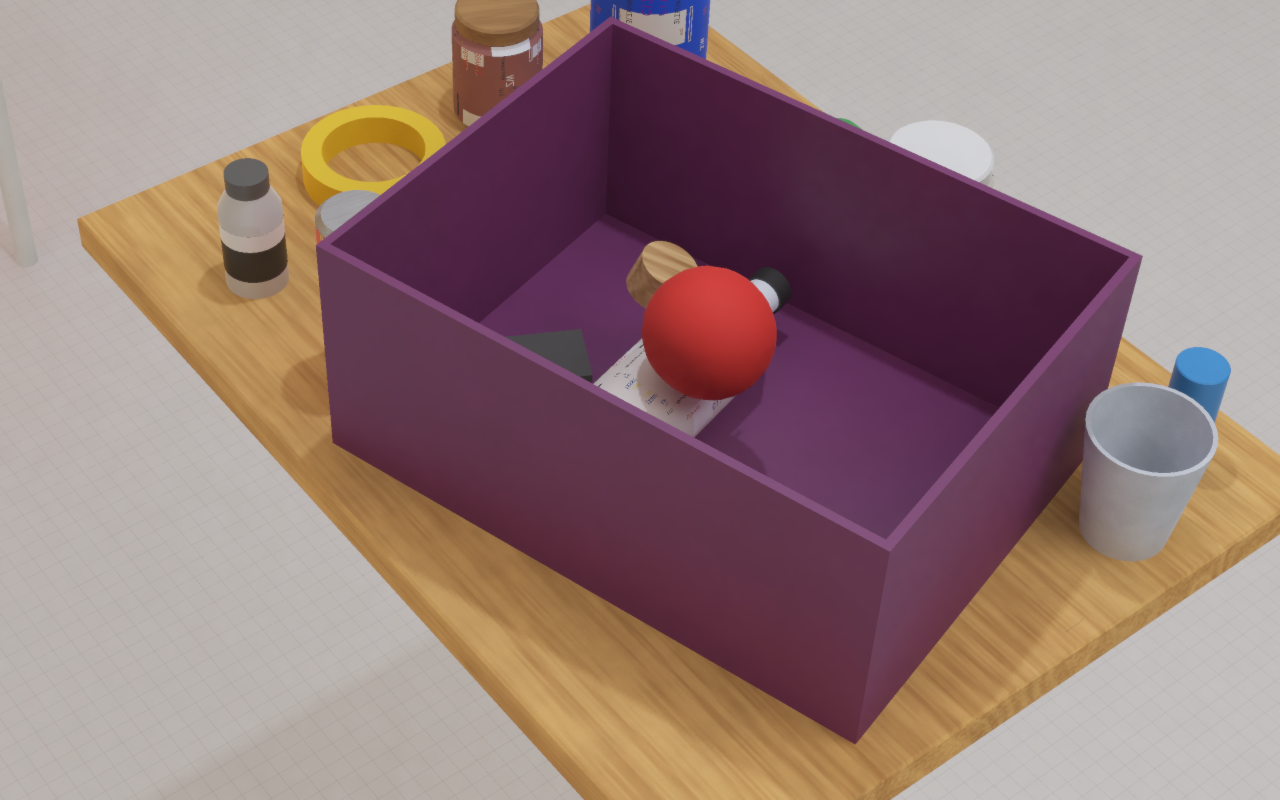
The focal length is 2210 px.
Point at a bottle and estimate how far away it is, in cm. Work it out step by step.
Pixel: (252, 231)
Opposite edges: (244, 158), (258, 298)
Apparent size = sqrt((258 - 244)^2 + (298 - 158)^2) = 141 px
Real size: about 10.2 cm
Distance = focal length * real size / apparent size = 2210 * 10.2 / 141 = 159.9 cm
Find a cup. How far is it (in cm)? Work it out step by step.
Pixel: (1144, 441)
Opposite edges: (1143, 559), (1154, 384)
Apparent size = sqrt((1154 - 1143)^2 + (559 - 384)^2) = 175 px
Real size: about 11.1 cm
Distance = focal length * real size / apparent size = 2210 * 11.1 / 175 = 140.2 cm
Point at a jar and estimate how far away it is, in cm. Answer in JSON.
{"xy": [493, 52], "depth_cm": 161.8}
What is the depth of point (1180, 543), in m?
1.407
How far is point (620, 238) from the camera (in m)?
1.592
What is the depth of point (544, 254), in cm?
155.9
